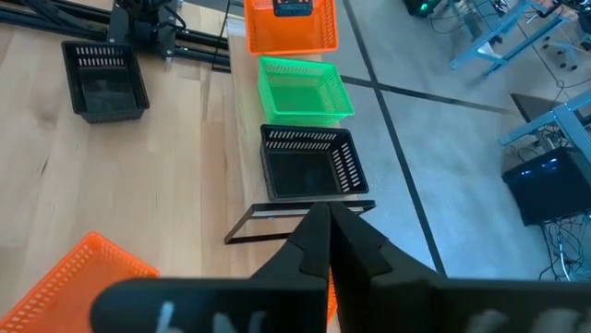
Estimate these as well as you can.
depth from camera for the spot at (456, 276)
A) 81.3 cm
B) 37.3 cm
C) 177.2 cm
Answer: C
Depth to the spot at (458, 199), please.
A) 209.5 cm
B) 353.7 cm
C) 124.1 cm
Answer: A
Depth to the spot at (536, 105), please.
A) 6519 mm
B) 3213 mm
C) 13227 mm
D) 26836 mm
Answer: B
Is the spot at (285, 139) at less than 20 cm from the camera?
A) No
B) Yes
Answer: A
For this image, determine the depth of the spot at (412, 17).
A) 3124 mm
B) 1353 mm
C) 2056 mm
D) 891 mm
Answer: A
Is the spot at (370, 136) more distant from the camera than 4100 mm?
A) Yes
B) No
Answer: B
